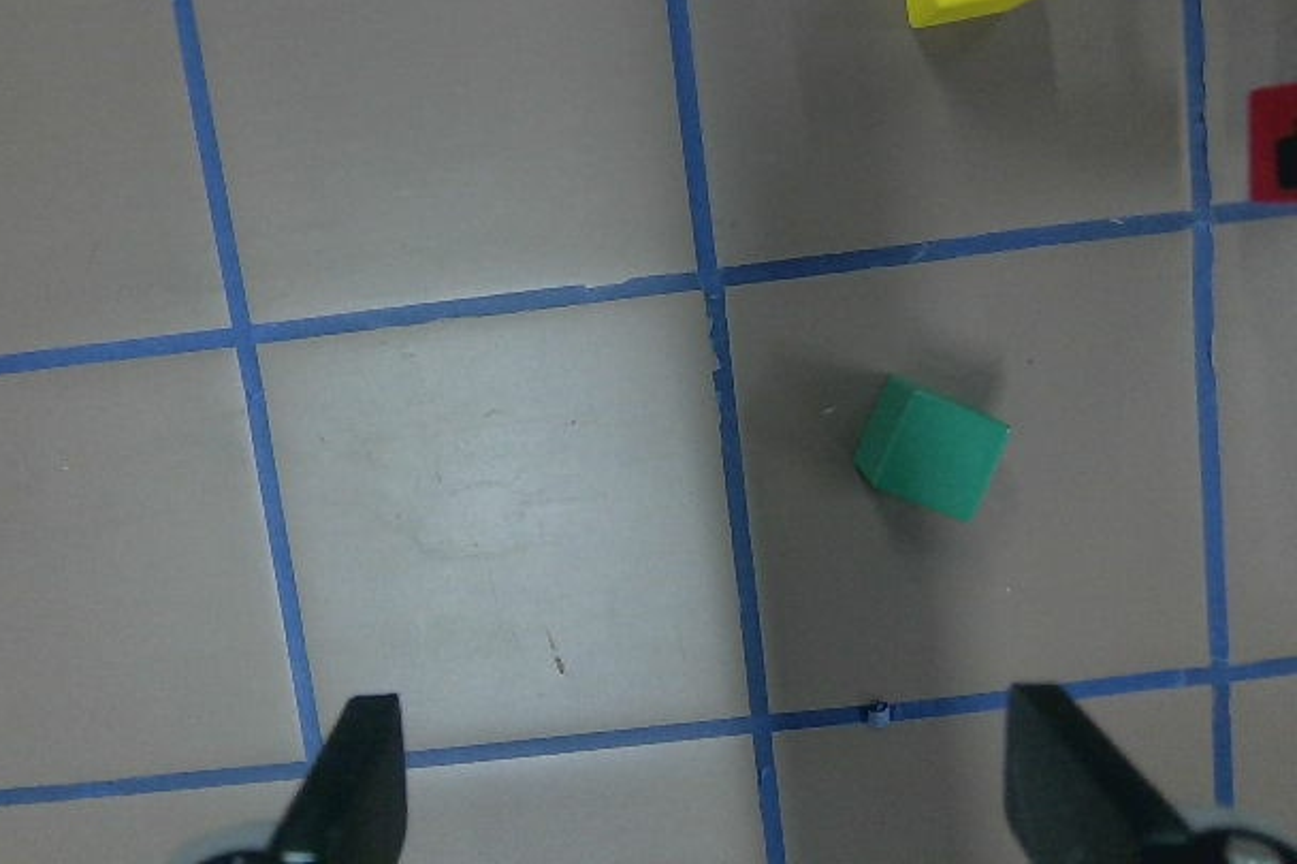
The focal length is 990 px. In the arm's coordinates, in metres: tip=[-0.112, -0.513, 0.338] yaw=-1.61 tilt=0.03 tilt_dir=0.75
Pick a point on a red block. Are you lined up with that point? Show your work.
Red block: at (1266, 122)
Spot straight below the gripper: (665, 407)
Gap right in the picture ≈ 0.243 m
Gap up in the picture ≈ 0.126 m
Picture right, in the arm's axes = (cos(yaw), sin(yaw)) = (cos(-1.61), sin(-1.61)) = (-0.039, -0.999)
Picture up, in the arm's axes = (-sin(yaw), cos(yaw)) = (0.999, -0.039)
Move = gap right × picture right + gap up × picture up = 0.243 × (-0.039, -0.999) + 0.126 × (0.999, -0.039) = (0.116, -0.248) m
Goal = tip + move = (-0.112, -0.513) + (0.116, -0.248) = (0.004, -0.761) m
Distance to move = √(0.116² + (-0.248)²) = 0.274 m
Lined up (within 0.02 m)? 0.274 ≥ 0.02, so no
